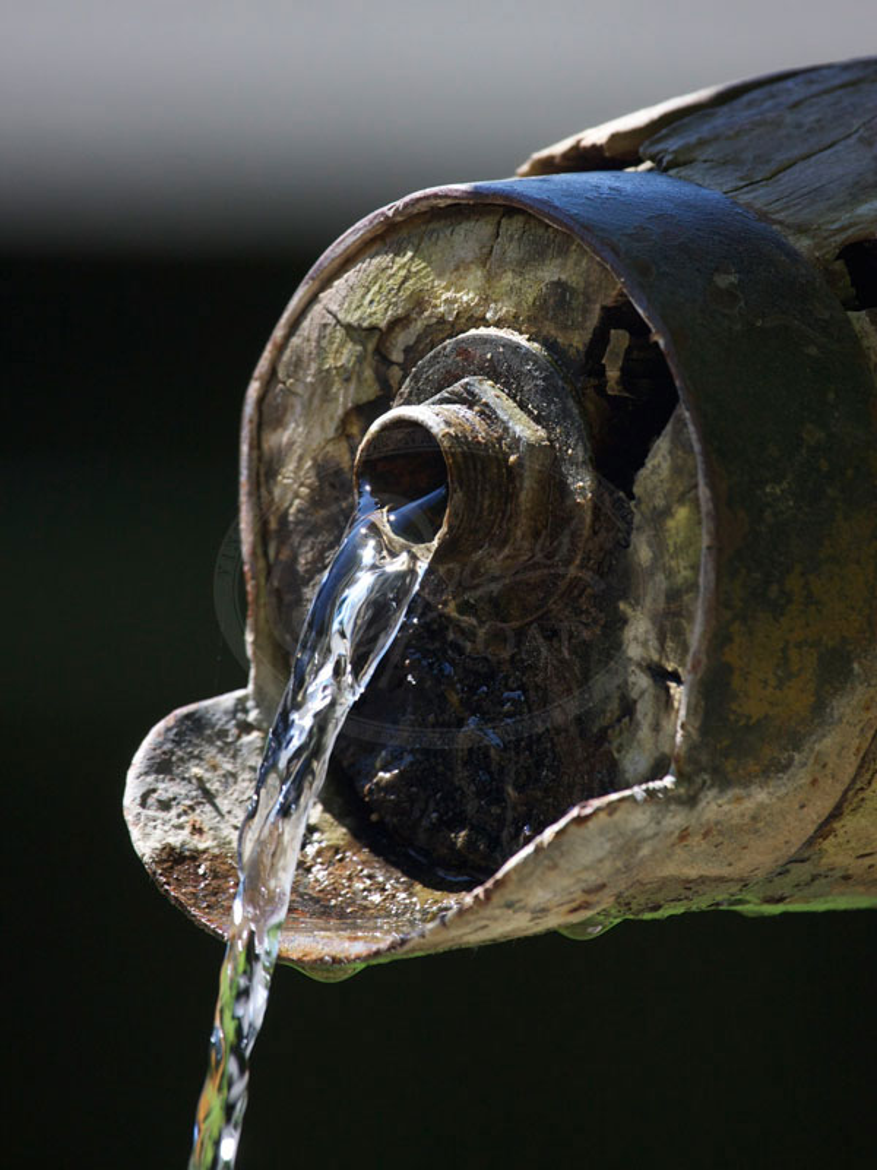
Prompt: Estimate the camera's range to the pipe opening at (405, 478).
(A) 70.6cm
(B) 43.7cm
Response: B

Prompt: How far back from the lens is the spot at (648, 240)?
(A) 96.8cm
(B) 61.0cm
(C) 38.4cm
(D) 24.2cm
Response: C

Prompt: Looking at this photo, what's the depth of the rusty metal pipe at (471, 474)?
(A) 23.6cm
(B) 40.7cm
Response: B

Prompt: What's the depth of the spot at (757, 391) in this frame?
(A) 37.4cm
(B) 21.6cm
Response: A

Prompt: Say the depth of the spot at (863, 819).
(A) 12.1cm
(B) 22.1cm
(C) 40.1cm
Response: C

Prompt: The spot at (564, 544) — depth?
(A) 113.8cm
(B) 69.1cm
(C) 25.4cm
(D) 41.9cm
Response: D

Prompt: From the rusty metal pipe at (471, 474), how far is the pipe opening at (405, 478)?
(A) 3.3cm
(B) 7.1cm
Response: A

